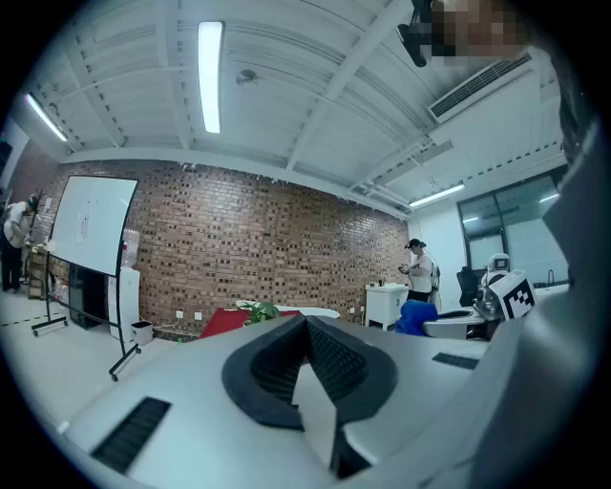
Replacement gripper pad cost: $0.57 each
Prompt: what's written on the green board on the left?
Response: The board is white, not green

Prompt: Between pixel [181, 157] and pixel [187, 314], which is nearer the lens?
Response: pixel [187, 314]

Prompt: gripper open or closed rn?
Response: Looks closed

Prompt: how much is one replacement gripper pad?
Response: One replacement gripper pad costs $0.57.

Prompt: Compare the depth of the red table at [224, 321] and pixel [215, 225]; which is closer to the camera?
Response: red table at [224, 321]

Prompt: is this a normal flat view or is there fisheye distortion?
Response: Strong fisheye, dark corners

